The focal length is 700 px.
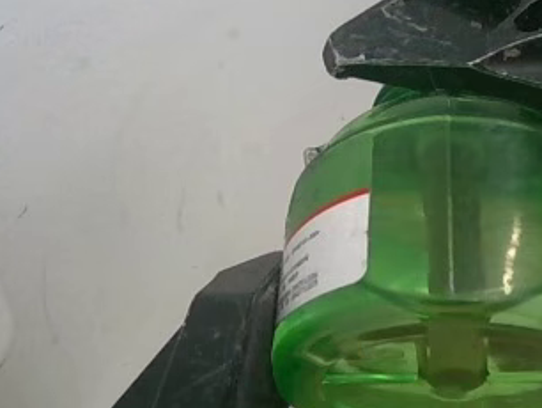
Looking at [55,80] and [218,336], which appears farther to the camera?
[55,80]

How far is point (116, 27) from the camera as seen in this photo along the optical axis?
300 mm

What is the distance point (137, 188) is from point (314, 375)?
251 millimetres

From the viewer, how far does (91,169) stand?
296 millimetres

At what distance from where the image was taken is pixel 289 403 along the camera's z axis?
83 millimetres

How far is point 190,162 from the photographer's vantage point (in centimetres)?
34.9

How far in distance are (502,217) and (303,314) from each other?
0.076 feet

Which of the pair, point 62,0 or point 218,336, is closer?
point 218,336

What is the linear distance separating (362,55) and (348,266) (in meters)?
0.027

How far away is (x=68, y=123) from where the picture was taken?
0.285 metres

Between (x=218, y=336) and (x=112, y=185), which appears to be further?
(x=112, y=185)

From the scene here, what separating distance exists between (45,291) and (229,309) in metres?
0.220

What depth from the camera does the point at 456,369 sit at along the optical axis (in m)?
0.074

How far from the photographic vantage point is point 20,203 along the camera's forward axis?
269mm

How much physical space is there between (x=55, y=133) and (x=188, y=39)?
88 millimetres

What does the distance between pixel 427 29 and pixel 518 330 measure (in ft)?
0.125

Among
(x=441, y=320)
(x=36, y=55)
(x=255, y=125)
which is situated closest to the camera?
(x=441, y=320)

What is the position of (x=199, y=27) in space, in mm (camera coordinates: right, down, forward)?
(-33, -84, 345)

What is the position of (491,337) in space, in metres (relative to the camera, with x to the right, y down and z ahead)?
(0.022, 0.013, 0.068)

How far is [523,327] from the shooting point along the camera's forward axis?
0.065 metres

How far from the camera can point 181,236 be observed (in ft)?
1.146

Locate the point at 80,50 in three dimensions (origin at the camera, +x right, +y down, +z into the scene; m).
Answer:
(-0.073, -0.059, 0.286)

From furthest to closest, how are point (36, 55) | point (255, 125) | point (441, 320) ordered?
1. point (255, 125)
2. point (36, 55)
3. point (441, 320)
